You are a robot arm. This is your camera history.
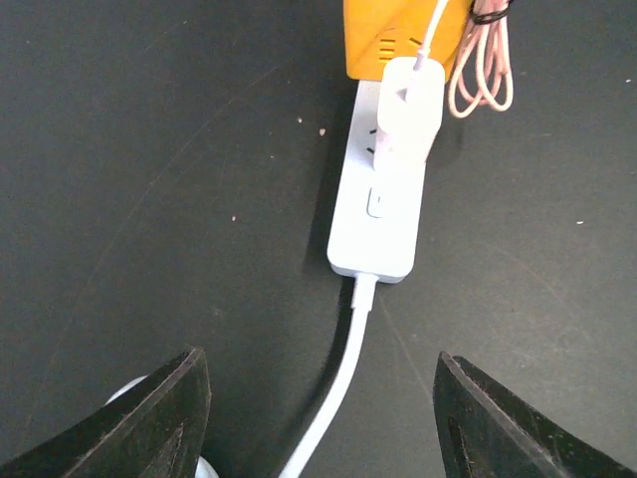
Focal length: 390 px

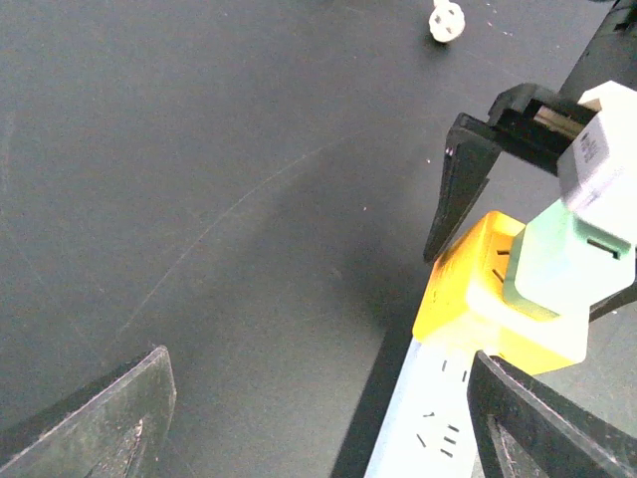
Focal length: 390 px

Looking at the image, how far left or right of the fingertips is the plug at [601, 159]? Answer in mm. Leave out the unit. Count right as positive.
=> 83
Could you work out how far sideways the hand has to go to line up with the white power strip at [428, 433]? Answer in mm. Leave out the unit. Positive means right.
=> 54
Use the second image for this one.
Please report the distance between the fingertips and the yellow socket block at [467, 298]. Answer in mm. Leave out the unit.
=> 102
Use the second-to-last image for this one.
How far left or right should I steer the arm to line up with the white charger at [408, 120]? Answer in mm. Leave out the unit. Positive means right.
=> 37
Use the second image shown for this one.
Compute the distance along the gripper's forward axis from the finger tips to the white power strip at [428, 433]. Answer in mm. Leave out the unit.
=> 64
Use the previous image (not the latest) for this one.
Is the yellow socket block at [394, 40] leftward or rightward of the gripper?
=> right
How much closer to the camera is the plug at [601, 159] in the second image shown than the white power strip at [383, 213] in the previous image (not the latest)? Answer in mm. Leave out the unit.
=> 86
